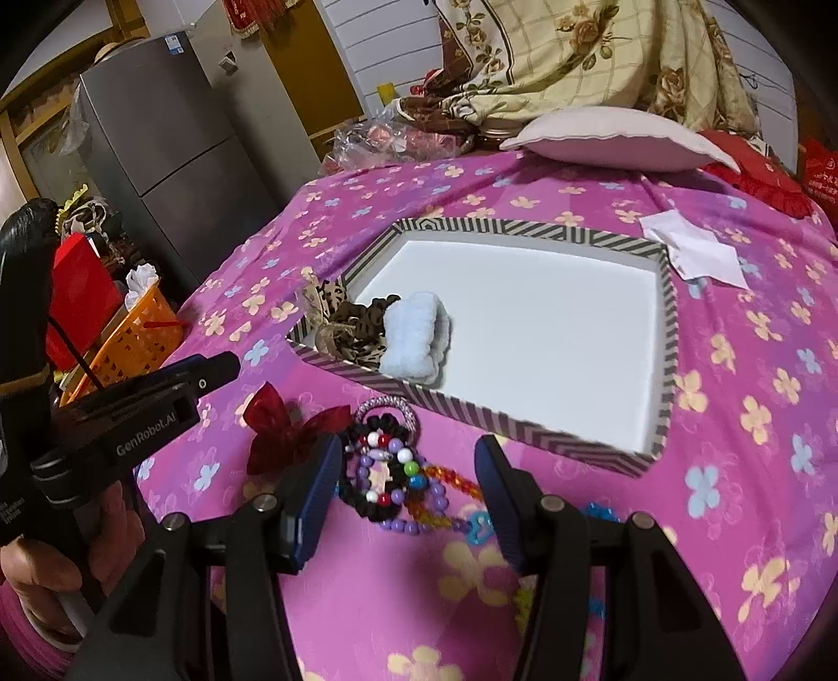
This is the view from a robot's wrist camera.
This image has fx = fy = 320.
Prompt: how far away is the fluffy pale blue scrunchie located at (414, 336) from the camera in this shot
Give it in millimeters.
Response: 243 mm from the camera.

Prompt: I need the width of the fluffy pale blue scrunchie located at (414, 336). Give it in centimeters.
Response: It measures about 5.4 cm.

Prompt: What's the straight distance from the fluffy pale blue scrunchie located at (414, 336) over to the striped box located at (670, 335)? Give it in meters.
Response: I get 0.202 m.

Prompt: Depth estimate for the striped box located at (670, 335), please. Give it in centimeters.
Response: The striped box located at (670, 335) sits about 17.8 cm away.

